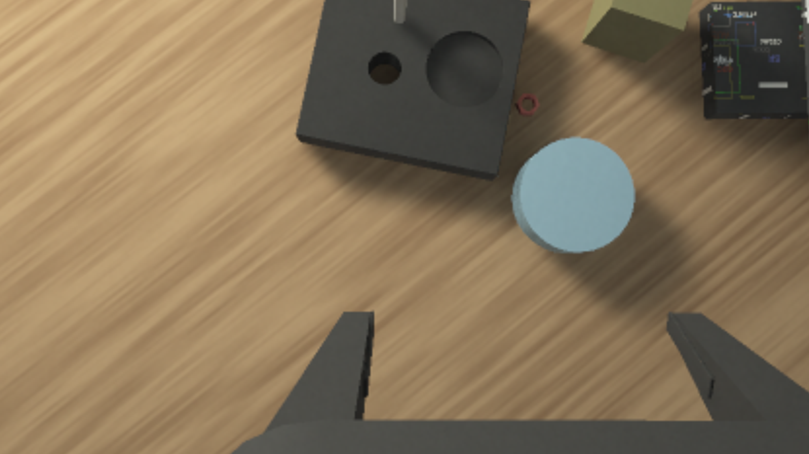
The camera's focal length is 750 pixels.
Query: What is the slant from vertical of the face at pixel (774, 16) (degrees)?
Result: 90
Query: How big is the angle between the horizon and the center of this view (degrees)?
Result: 86
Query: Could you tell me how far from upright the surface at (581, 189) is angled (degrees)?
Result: 90
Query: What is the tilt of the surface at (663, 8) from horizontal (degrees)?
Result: 0
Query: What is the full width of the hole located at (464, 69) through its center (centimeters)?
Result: 4
